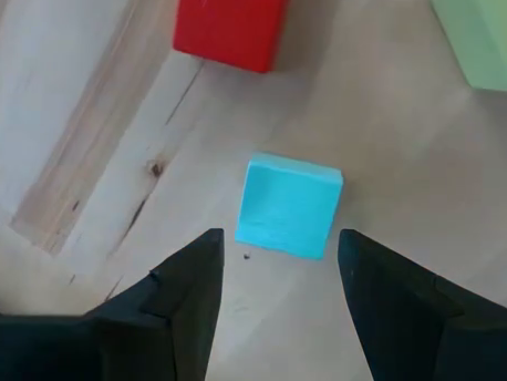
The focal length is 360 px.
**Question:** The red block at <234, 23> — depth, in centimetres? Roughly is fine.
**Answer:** 9

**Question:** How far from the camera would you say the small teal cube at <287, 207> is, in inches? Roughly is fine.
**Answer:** 4

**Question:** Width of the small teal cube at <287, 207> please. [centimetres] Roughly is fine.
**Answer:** 3

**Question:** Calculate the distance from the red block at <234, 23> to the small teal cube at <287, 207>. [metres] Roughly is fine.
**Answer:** 0.05

